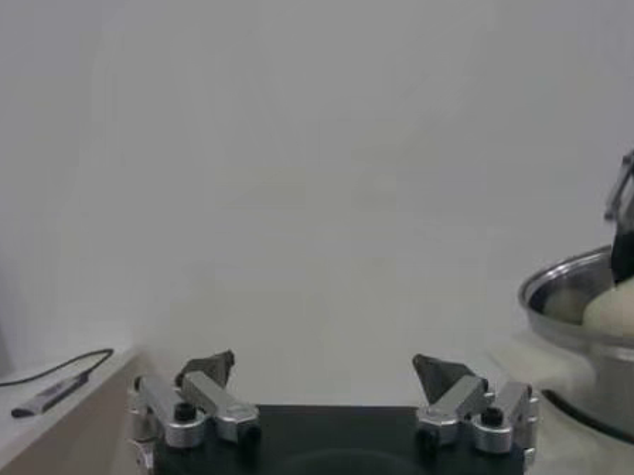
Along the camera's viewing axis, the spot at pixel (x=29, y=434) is 44.6 centimeters out.
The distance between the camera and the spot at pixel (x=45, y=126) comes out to 69.6 centimeters.
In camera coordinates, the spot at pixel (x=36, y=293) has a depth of 71.4 centimeters.
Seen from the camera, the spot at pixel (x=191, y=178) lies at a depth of 69.1 centimeters.
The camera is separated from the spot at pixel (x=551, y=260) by 67.7 centimeters.
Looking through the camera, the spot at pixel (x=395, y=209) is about 68.1 centimeters away.
